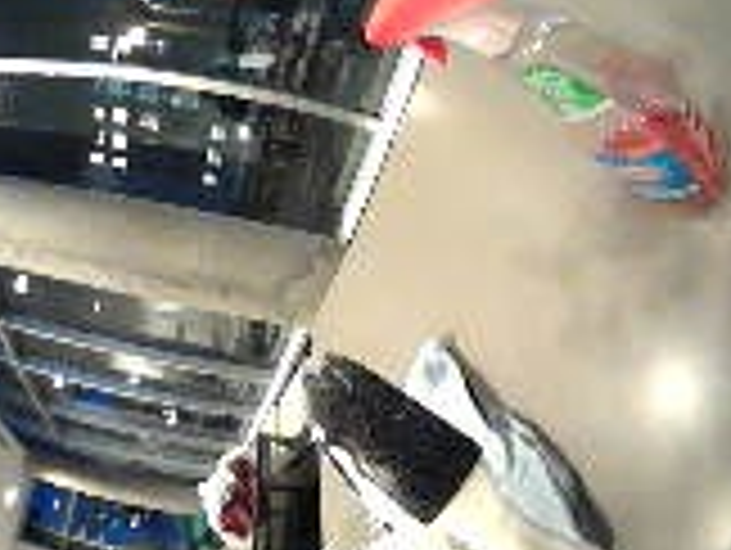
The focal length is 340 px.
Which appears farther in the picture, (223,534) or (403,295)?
(223,534)

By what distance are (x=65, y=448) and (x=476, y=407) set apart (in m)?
7.005

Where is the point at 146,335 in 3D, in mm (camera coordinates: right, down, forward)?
(-2275, 677, 3098)

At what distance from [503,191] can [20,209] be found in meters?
2.260

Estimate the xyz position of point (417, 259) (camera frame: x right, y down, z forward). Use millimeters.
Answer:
(98, -29, 654)

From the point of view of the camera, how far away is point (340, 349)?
91.8 cm

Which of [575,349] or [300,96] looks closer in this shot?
[575,349]

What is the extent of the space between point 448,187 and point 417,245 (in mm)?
126

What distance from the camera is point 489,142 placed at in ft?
1.665

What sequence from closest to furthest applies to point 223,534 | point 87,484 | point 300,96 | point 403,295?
1. point 403,295
2. point 223,534
3. point 300,96
4. point 87,484

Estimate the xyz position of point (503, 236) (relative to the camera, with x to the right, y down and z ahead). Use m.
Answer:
(0.184, -0.049, 0.456)

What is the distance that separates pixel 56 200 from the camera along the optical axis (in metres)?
1.391

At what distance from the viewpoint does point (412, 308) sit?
63.6 cm

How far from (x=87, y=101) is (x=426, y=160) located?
2979 millimetres

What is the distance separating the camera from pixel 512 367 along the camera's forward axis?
1.300 feet

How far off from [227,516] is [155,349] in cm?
231.8

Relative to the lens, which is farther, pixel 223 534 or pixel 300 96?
pixel 300 96

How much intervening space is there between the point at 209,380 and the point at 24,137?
3.412 metres

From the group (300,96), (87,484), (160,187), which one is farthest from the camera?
(87,484)

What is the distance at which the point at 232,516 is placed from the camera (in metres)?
1.413

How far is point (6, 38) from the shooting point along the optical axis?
1.497m

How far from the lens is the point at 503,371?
0.407 metres

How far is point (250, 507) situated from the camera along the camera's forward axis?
1464 mm
